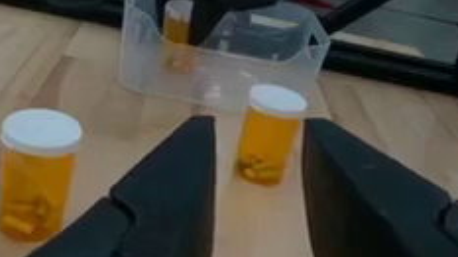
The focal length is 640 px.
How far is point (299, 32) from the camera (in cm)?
64.2
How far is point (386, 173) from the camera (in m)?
0.082
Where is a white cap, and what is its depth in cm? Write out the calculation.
Location: (40, 130)
Endpoints: (2, 132), (81, 132)
Size in pixels = 81 - 2 = 79 px
Physical size ≈ 4.4 cm
Depth = focal length · physical size / size in pixels = 640 · 4.4 / 79 = 35.6 cm
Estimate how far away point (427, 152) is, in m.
0.607
